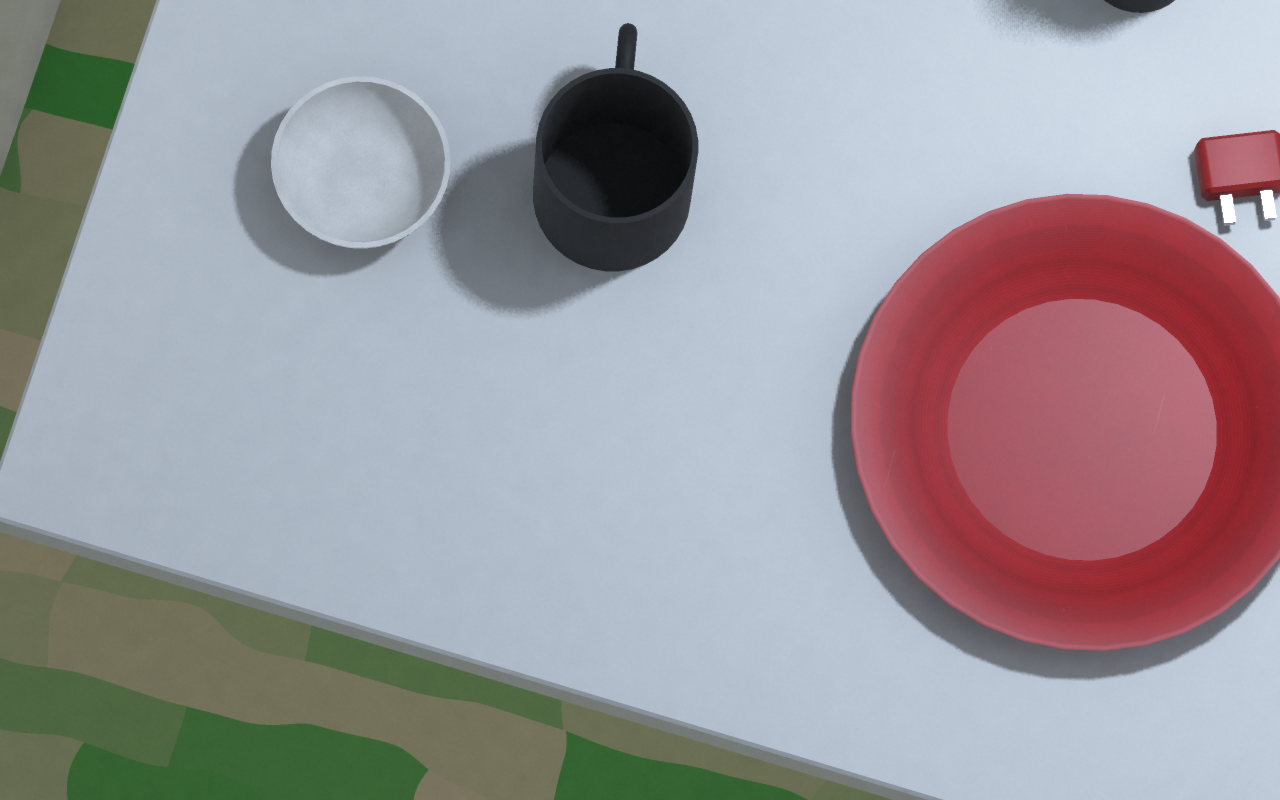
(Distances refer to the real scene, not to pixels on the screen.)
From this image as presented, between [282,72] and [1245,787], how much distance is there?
642 mm

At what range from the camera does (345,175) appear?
3063 millimetres

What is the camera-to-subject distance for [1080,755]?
300.1 centimetres

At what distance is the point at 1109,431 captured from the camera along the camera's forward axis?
3.042 m

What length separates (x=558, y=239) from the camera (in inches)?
119.74

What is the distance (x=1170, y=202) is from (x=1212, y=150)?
0.037m

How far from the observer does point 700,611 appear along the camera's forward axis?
3013mm

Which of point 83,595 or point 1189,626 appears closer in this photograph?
point 1189,626

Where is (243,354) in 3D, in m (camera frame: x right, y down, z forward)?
(-0.211, -0.024, 3.040)

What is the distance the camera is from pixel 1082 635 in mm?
2996

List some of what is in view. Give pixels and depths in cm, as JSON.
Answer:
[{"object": "plate", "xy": [1076, 421], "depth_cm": 304.3}, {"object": "mug", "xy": [614, 165], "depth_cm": 307.0}]

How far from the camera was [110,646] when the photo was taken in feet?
12.499

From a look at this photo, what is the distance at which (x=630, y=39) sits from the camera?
3.011m

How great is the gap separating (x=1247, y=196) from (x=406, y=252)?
1.489ft

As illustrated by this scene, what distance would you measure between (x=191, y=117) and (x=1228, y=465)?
58.6 cm

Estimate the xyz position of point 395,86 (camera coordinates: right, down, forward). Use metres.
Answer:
(-0.130, -0.167, 3.050)

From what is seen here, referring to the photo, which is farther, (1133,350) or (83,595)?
(83,595)
